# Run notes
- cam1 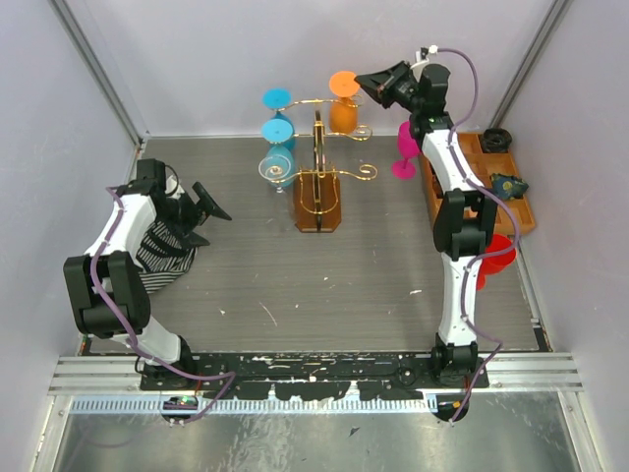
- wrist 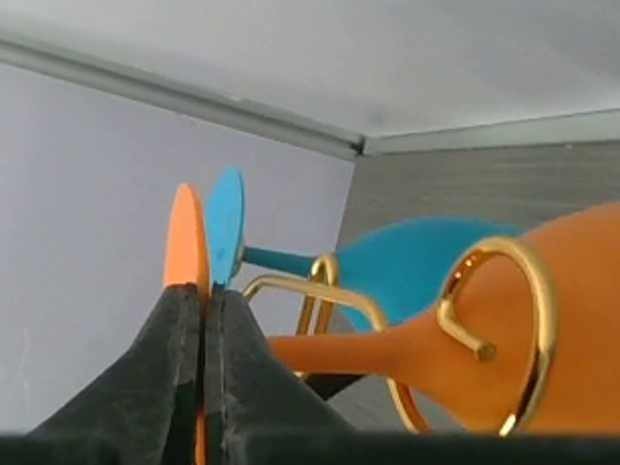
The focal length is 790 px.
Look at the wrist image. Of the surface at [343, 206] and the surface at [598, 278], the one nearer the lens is the surface at [598, 278].
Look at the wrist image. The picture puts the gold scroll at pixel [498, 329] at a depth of 7.4 inches.
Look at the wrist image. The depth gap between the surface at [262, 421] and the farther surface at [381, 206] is 28.8 inches.
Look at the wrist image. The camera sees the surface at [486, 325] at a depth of 7.4 inches.
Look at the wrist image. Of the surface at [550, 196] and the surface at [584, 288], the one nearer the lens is the surface at [584, 288].
